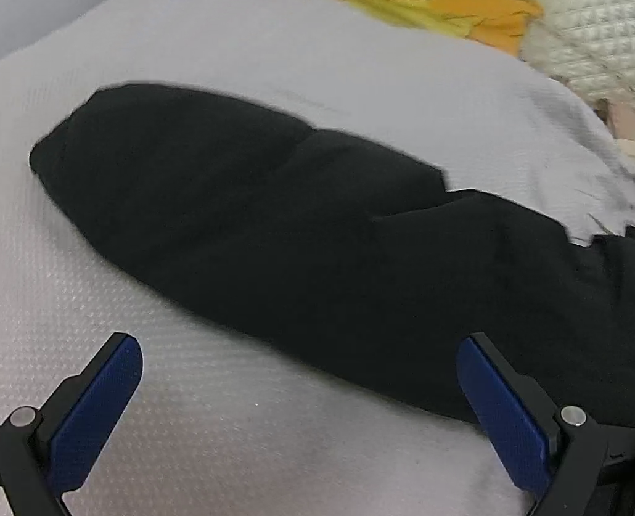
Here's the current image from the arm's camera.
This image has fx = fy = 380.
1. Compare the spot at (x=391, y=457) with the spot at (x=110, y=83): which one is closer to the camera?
The spot at (x=391, y=457).
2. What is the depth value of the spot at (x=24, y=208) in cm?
Roughly 21.9 cm.
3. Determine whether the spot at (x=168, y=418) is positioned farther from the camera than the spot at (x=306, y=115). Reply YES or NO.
NO.
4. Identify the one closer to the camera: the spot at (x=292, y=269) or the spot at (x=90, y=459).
The spot at (x=90, y=459).
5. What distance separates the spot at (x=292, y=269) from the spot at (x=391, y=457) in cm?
Roughly 12.6 cm.
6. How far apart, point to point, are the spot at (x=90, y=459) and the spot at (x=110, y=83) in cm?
Roughly 36.5 cm.
